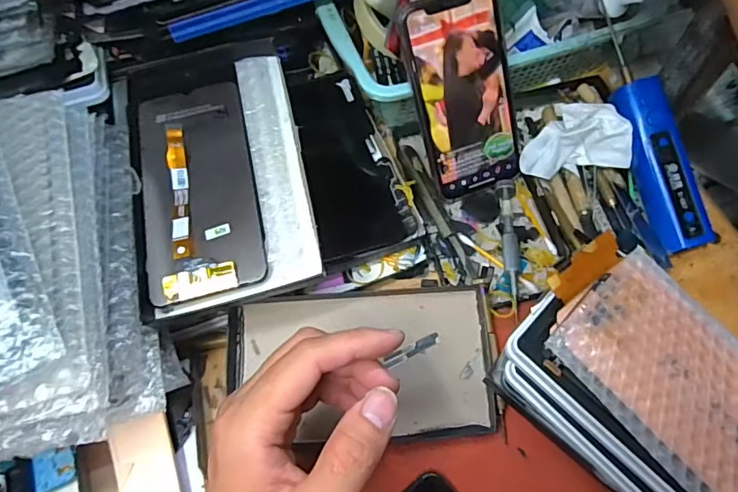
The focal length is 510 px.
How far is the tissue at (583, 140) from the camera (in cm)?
40.3
